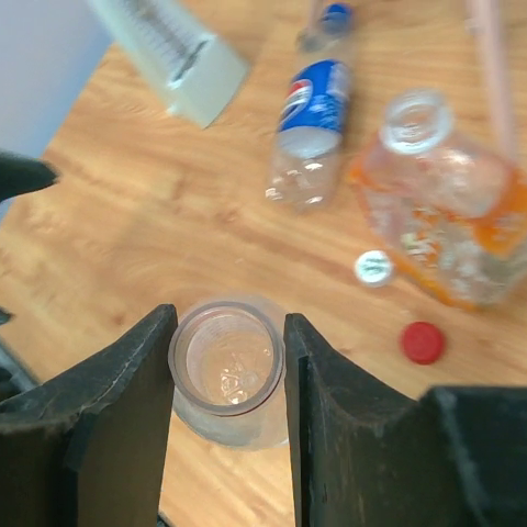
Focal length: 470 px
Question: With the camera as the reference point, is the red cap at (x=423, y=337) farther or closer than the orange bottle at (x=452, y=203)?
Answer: farther

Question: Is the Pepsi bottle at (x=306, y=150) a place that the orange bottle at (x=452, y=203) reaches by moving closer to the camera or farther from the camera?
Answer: farther

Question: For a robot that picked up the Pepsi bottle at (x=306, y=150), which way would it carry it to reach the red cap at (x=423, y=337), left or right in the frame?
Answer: right

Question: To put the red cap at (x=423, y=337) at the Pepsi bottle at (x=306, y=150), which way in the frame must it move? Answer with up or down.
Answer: up

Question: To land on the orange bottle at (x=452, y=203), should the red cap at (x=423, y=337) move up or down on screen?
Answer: up

